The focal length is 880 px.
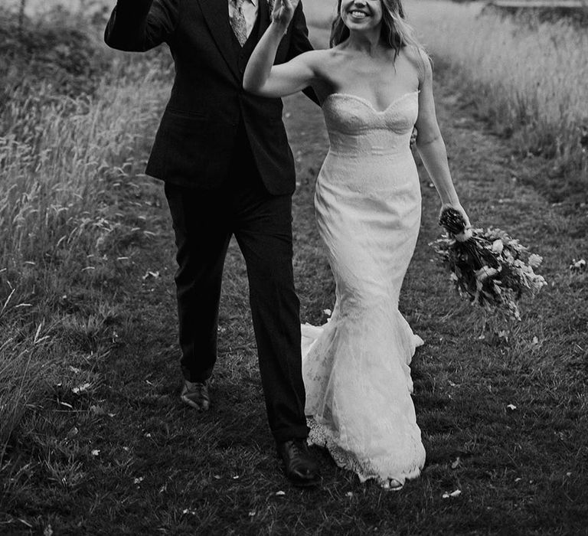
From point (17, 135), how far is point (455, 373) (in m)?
4.92

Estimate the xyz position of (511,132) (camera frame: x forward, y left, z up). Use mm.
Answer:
(10977, -2713, 1699)

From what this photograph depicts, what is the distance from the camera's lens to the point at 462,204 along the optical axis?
334 inches

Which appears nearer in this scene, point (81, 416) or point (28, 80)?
point (81, 416)

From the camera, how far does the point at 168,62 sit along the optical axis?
1352cm

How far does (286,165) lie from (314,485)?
4.85 feet

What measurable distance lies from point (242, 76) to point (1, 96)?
5607mm

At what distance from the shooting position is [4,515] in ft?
11.7

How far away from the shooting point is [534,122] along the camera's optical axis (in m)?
10.5

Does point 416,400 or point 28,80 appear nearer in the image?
point 416,400

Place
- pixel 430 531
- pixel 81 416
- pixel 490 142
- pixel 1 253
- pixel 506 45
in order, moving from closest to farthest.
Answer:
pixel 430 531, pixel 81 416, pixel 1 253, pixel 490 142, pixel 506 45

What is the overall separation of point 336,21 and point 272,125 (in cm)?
67

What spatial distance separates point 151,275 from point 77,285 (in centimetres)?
66

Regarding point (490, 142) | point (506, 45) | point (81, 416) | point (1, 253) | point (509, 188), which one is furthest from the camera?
point (506, 45)

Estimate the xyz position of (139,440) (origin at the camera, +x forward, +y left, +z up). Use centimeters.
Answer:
(432, 76, -85)

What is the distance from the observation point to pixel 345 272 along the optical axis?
4.18 meters

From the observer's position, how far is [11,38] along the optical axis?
1102 cm

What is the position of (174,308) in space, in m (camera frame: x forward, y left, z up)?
(6.09, 0.83, -0.28)

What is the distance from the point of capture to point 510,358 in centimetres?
528

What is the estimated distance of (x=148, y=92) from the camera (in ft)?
35.3

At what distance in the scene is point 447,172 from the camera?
4.59 meters

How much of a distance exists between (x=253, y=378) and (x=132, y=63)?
319 inches

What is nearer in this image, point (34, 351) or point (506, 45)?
point (34, 351)
